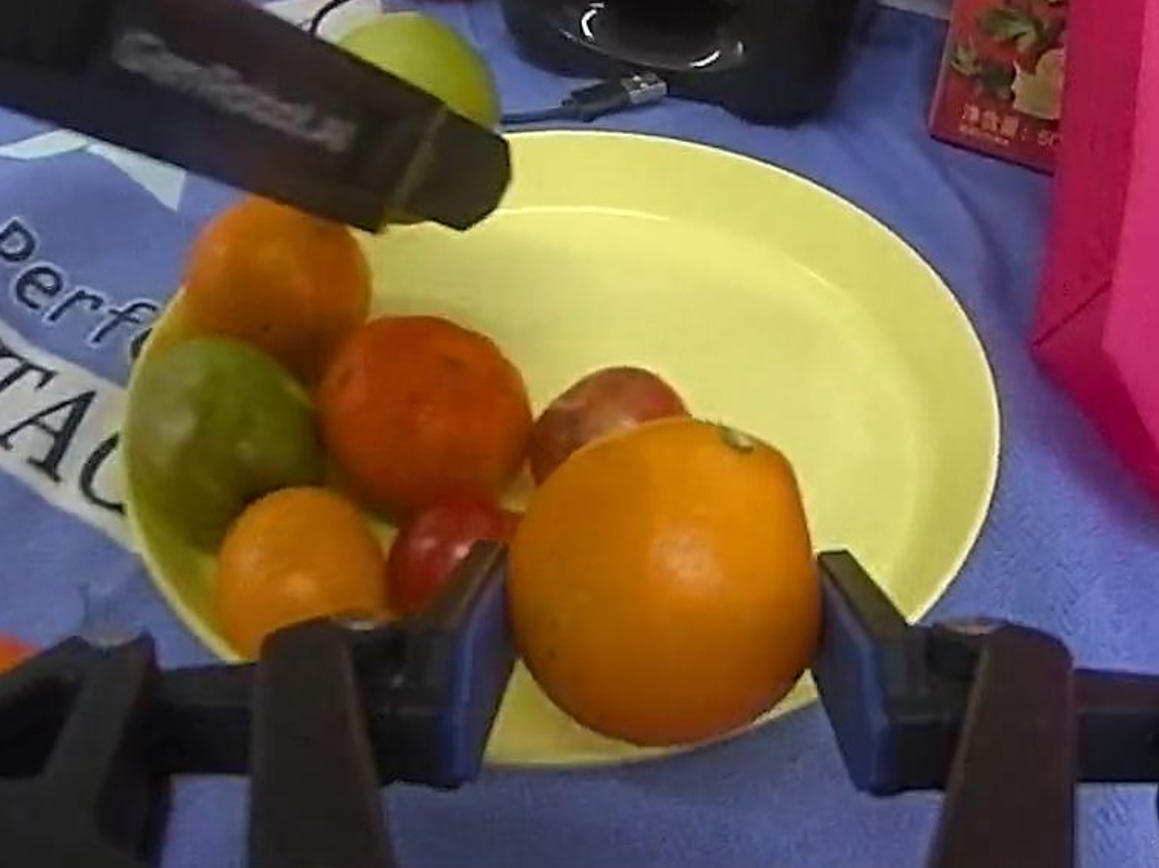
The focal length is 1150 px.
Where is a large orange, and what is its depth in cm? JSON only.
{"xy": [665, 614], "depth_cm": 11.7}
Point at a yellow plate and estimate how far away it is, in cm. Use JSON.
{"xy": [794, 323], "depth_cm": 27.6}
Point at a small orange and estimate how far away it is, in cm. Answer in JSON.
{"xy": [299, 553], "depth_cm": 18.5}
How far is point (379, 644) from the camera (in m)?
0.10
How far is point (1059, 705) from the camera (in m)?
0.08
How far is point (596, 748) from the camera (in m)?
0.17
